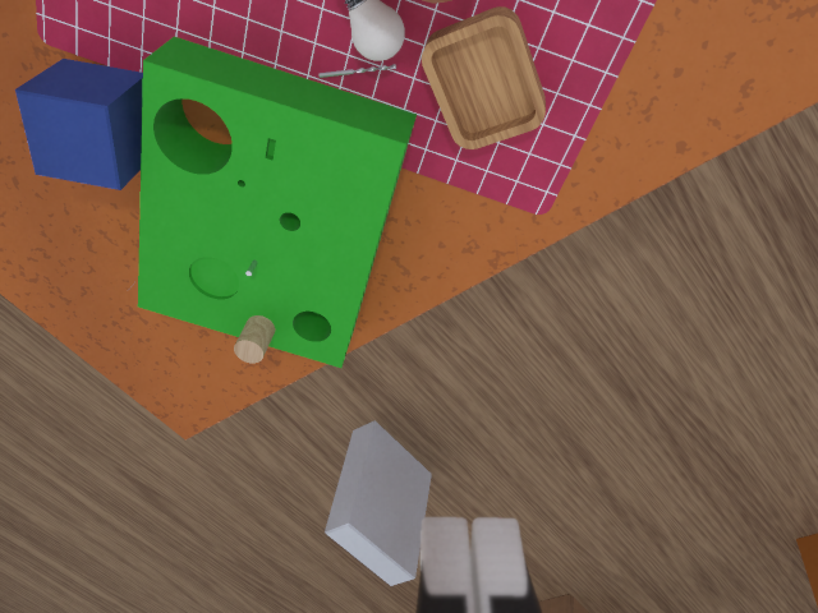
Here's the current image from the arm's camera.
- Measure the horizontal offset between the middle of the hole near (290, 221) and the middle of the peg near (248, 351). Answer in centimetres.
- About 10.6 centimeters
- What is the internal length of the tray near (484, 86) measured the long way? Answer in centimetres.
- About 6.4 centimeters
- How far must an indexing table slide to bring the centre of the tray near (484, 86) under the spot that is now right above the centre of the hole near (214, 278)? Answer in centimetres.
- About 24.4 centimeters
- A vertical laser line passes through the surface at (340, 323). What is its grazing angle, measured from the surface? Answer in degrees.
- About 90°
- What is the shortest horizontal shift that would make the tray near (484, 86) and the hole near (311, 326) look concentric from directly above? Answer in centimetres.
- About 22.3 centimeters
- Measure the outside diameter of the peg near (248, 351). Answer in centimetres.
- About 2.3 centimeters
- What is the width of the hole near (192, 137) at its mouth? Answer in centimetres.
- About 5.3 centimeters
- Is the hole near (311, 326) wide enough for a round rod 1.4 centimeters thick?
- Yes
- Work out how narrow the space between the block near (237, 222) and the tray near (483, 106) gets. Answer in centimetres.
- About 2.1 centimeters
